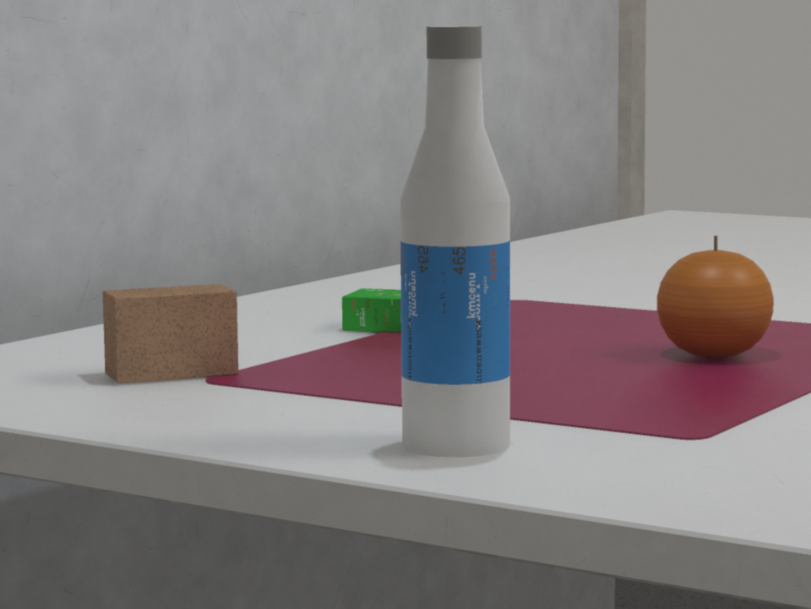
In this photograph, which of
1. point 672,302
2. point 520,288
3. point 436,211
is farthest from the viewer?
point 520,288

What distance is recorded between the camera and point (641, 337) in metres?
1.499

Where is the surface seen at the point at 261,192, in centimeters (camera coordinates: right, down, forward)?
(-12.9, -10.1, 185.9)

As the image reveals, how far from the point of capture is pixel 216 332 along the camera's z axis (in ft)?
4.444

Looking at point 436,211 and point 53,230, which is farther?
point 53,230

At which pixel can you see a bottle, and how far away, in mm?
(455,266), 1108 mm

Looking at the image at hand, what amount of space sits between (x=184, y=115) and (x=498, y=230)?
27.54 inches

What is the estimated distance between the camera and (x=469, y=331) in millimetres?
1114

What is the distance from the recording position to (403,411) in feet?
3.753

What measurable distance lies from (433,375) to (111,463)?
0.632ft

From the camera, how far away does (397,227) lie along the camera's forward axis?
80.51 inches

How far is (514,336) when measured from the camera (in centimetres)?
150.7

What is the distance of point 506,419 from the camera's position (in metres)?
1.139

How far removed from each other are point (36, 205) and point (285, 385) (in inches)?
15.21

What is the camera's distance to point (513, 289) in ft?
5.748

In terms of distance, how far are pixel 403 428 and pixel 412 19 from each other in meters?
0.959

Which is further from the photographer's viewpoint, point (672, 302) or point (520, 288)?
point (520, 288)

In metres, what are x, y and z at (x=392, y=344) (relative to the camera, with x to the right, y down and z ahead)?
(-0.009, 0.029, 1.476)
